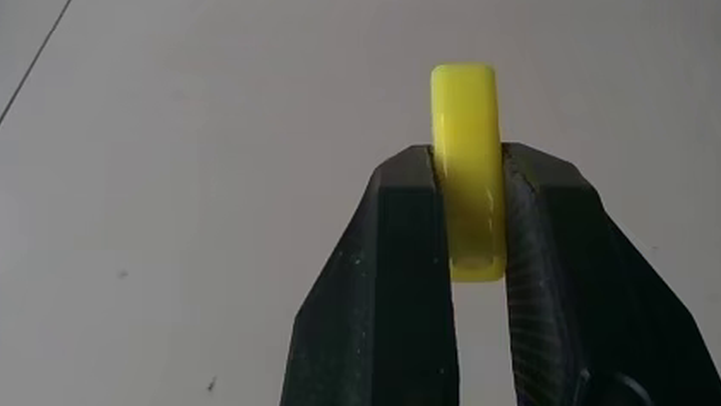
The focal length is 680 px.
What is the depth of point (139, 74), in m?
0.28
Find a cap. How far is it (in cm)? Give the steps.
Pixel: (466, 165)
Edges: (460, 64), (476, 281)
Size in the image = sqrt((476 - 460)**2 + (281 - 64)**2) = 218 px
True size ~ 3.2 cm
Distance = focal length * true size / size in the image = 680 * 3.2 / 218 = 10.0 cm
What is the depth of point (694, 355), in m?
0.06
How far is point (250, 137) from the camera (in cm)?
25.6
